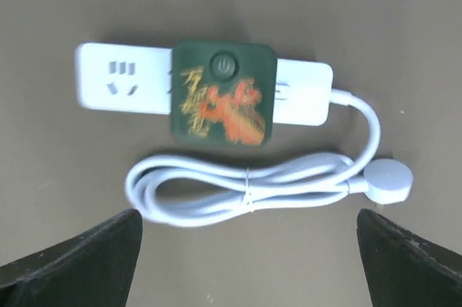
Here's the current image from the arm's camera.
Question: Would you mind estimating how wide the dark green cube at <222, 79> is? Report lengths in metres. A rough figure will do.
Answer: Close to 0.06 m.

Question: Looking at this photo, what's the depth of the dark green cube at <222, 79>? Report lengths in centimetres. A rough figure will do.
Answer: That's 19 cm.

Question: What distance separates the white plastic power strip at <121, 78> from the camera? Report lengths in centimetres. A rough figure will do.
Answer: Its depth is about 24 cm.

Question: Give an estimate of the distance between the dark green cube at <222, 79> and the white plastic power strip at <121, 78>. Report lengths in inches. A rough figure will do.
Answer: They're about 4 in apart.

